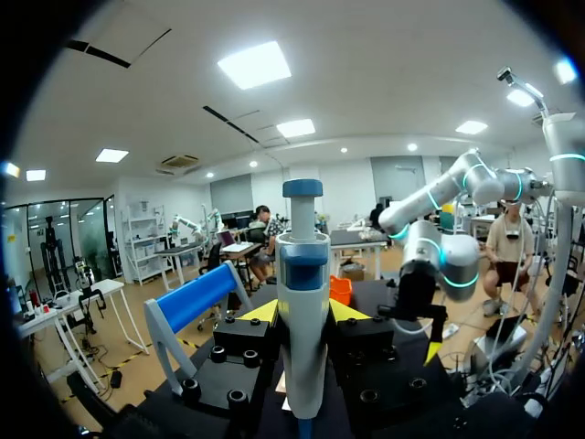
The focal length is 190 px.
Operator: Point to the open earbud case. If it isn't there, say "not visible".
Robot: not visible
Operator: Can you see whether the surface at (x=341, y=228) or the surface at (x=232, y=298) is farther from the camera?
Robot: The surface at (x=341, y=228)
